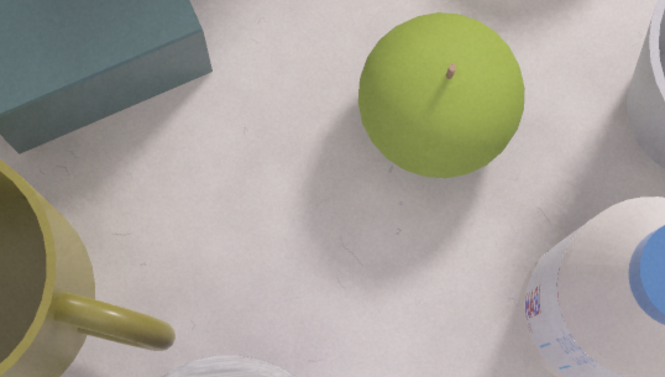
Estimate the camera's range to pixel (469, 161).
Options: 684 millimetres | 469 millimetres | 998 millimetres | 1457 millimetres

469 millimetres

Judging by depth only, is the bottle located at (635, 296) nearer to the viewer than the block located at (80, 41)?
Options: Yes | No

Yes

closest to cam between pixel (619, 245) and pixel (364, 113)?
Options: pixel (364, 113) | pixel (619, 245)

pixel (619, 245)

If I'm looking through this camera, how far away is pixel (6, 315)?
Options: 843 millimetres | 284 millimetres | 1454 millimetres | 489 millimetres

489 millimetres

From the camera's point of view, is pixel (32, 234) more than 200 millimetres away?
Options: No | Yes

Yes

